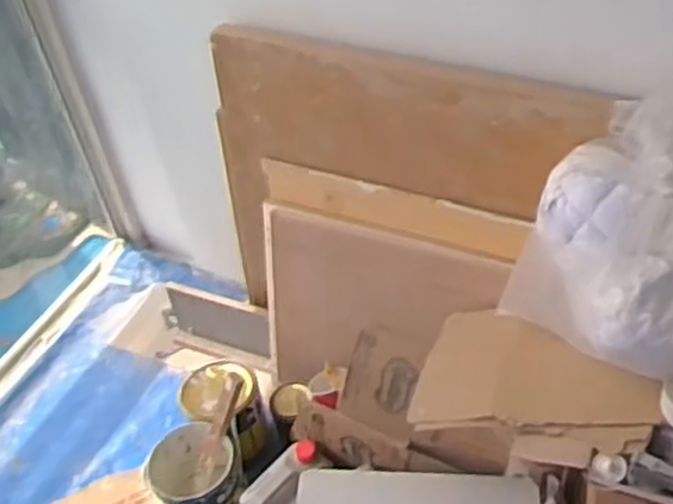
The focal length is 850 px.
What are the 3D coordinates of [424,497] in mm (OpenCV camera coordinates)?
(145, 407, 1386)

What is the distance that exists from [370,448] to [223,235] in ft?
2.849

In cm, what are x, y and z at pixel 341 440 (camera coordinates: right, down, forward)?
(1.0, 34.7, 155.3)

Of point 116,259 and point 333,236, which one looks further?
point 116,259

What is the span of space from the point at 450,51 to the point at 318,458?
2.582 ft

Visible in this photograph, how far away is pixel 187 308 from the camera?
212.3 cm

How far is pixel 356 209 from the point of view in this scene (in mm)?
1697

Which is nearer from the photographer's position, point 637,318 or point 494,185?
point 637,318

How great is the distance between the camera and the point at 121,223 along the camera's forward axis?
228.6 cm

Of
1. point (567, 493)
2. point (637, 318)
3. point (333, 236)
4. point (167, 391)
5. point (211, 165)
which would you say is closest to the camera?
point (637, 318)

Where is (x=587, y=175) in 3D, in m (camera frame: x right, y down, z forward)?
(0.376, -0.115, 1.254)

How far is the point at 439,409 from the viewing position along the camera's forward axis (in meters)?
1.410

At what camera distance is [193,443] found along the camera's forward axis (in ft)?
5.700

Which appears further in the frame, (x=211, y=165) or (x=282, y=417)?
(x=211, y=165)

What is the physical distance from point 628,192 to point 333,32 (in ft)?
1.798

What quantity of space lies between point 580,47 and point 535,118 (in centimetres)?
15.0

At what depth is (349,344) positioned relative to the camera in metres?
1.776

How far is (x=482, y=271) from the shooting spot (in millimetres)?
1663

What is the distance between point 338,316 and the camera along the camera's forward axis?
69.23 inches

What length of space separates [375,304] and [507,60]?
599mm

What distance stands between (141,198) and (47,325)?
0.407 meters

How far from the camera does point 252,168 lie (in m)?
1.794

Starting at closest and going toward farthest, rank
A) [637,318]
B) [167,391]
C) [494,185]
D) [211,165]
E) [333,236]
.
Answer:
[637,318]
[494,185]
[333,236]
[167,391]
[211,165]
